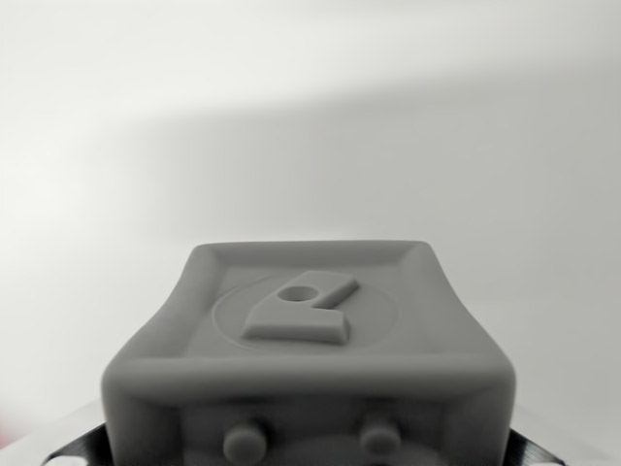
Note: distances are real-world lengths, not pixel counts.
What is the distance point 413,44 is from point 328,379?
121 mm

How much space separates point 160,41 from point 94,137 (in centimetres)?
3.9

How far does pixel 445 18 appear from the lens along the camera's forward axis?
0.153m

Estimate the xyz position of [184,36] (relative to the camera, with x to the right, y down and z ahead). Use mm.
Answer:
(-42, -62, 155)

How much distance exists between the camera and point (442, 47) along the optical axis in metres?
0.155

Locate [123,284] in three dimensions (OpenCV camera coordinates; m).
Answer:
(-0.070, 0.018, 0.179)

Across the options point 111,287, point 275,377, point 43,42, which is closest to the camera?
point 275,377

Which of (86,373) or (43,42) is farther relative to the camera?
(86,373)

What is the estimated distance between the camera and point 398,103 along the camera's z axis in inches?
6.28

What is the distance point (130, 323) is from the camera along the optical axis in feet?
0.601

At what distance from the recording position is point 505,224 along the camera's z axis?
0.561ft

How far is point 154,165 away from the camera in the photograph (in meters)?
0.166

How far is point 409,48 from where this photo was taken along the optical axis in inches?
6.10

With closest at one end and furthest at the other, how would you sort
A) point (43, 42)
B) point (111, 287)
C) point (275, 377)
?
point (275, 377) → point (43, 42) → point (111, 287)

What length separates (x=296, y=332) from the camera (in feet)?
0.257

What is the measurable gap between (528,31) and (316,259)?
4.17 inches

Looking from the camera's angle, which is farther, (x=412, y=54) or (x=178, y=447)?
(x=412, y=54)

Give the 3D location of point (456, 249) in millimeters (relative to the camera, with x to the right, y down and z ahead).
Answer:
(49, 5, 174)

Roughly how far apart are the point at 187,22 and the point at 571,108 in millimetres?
125

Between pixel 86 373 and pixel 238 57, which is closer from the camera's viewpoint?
pixel 238 57

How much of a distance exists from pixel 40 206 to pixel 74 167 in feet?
0.063

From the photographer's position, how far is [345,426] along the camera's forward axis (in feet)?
0.232

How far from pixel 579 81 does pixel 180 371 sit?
0.498 ft
